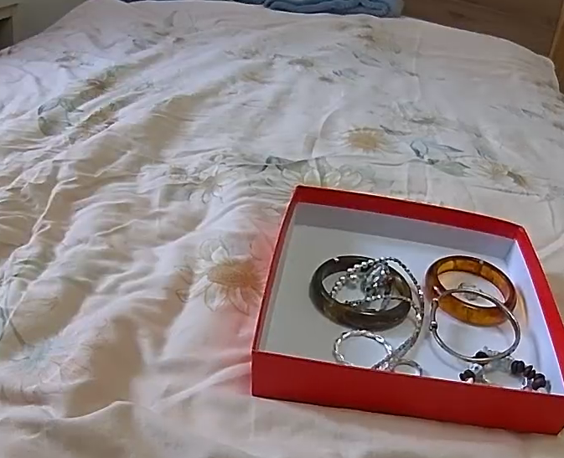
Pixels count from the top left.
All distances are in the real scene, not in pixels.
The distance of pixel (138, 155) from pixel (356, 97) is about 17.0 inches.
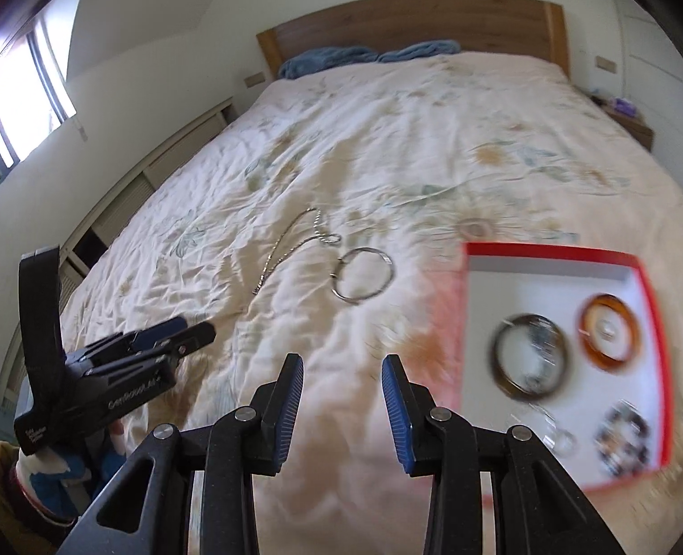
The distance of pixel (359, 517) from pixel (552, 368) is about 7.4 inches.
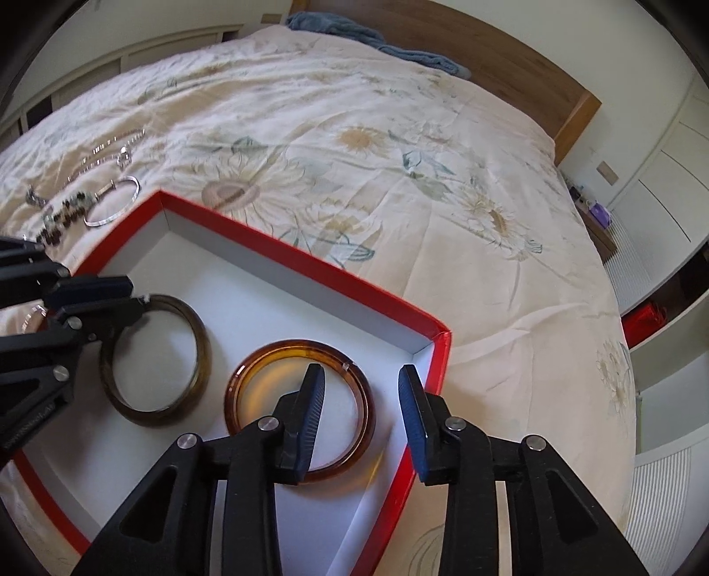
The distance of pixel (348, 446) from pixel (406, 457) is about 1.4 inches.
